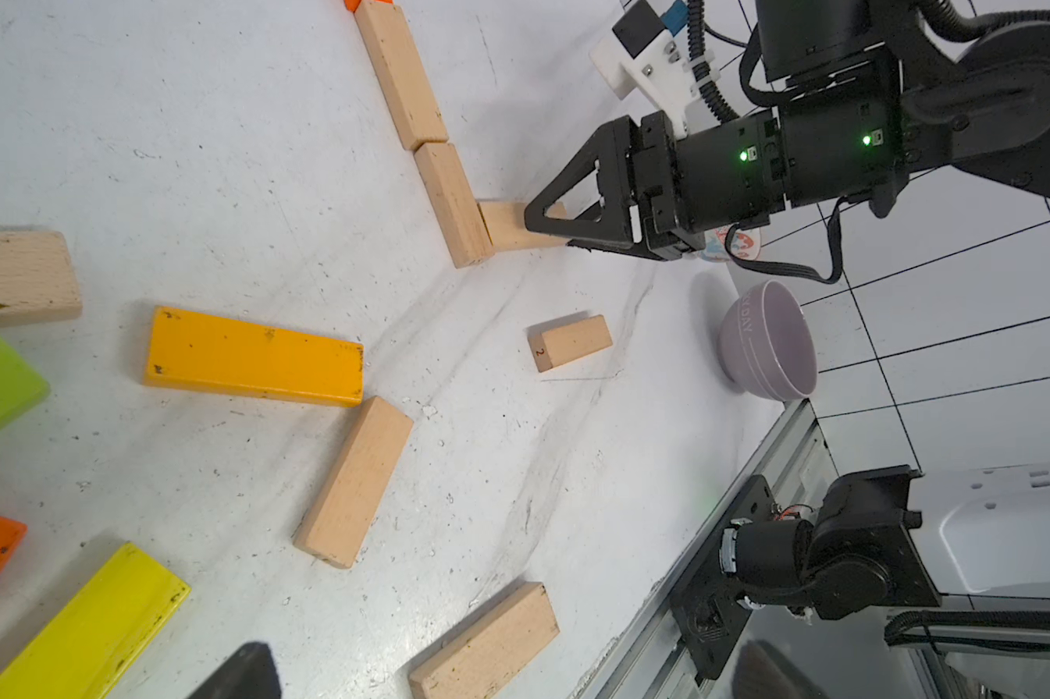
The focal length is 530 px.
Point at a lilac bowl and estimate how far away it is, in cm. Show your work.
Position in the image: (768, 342)
Endpoints: (745, 293), (783, 400)
Apparent span = sqrt((783 - 745)^2 + (400 - 293)^2) = 114 px
Real span ≈ 10.3 cm
Distance from the camera = focal length * real span / apparent span = 530 * 10.3 / 114 = 47.9 cm
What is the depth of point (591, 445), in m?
0.387
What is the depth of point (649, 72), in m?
0.332
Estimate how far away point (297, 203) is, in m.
0.280
